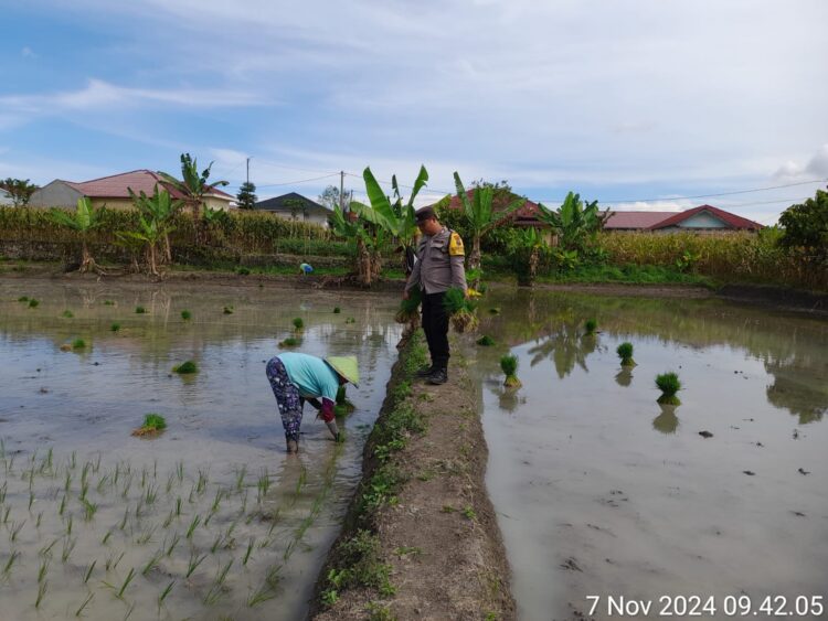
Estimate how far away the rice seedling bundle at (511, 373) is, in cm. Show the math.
Opposite edges: (508, 354), (512, 388)
True span ≈ 39.7 cm
Span in the image = √((512 - 508)² + (388 - 354)²) = 34 px
Focal length ≈ 660 px
Depth = focal length · true span / span in the image = 660 · 39.7 / 34 = 770.6 cm
